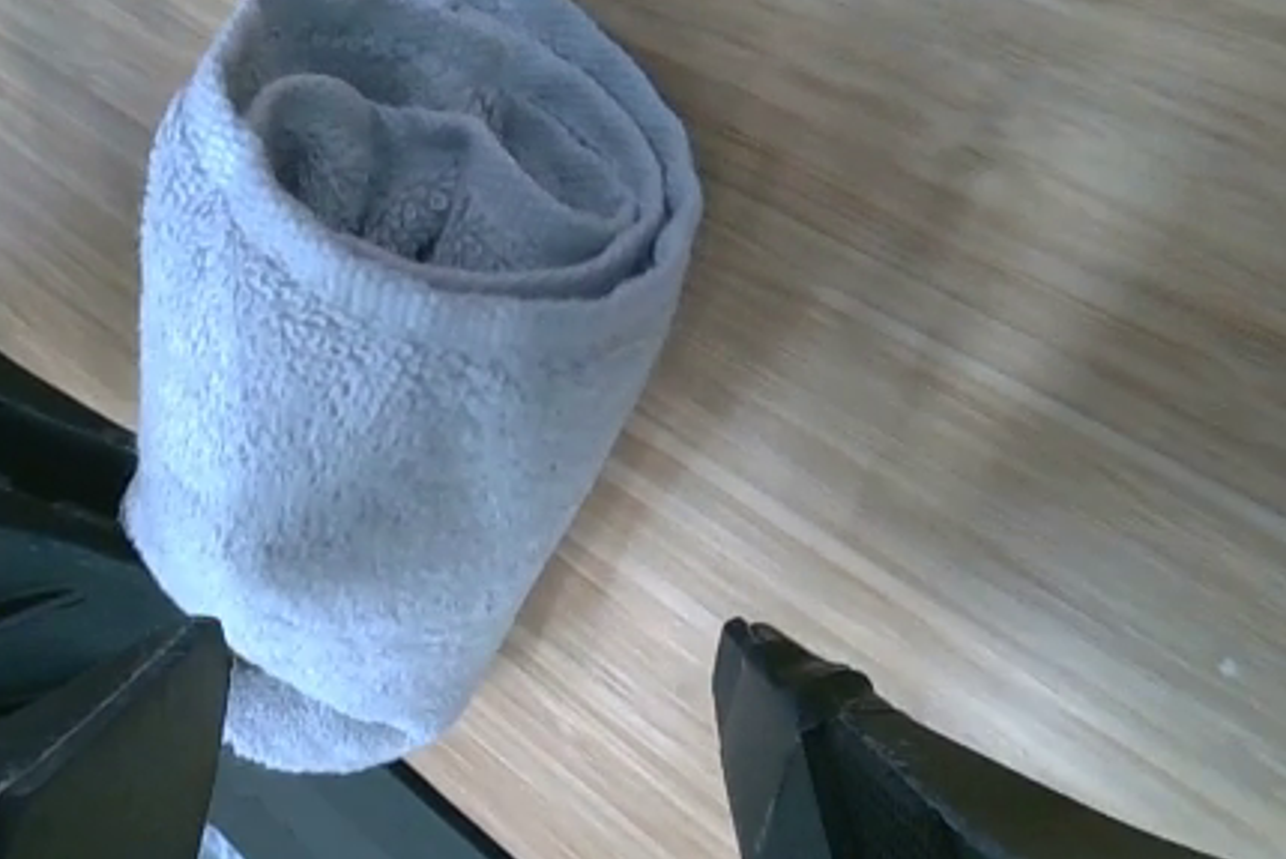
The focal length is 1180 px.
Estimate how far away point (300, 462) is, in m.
0.144
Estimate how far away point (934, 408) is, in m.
0.144
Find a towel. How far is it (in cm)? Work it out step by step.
Location: (420, 222)
Endpoints: (144, 213), (597, 471)
Size in the image = sqrt((597 - 144)^2 + (471 - 213)^2) = 521 px
True size: about 6.5 cm
Depth = focal length * true size / size in the image = 1180 * 6.5 / 521 = 14.7 cm
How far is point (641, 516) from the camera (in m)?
0.189
